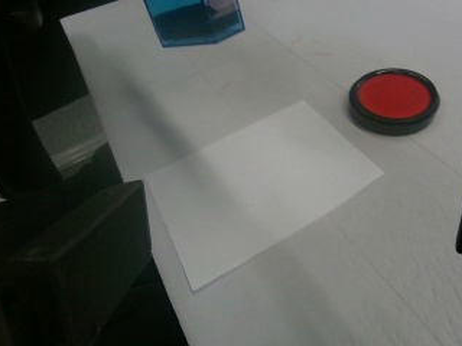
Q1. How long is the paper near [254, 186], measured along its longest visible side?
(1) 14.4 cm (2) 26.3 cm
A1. 1

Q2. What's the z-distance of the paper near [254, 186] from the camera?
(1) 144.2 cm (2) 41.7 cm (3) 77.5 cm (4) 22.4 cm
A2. 4

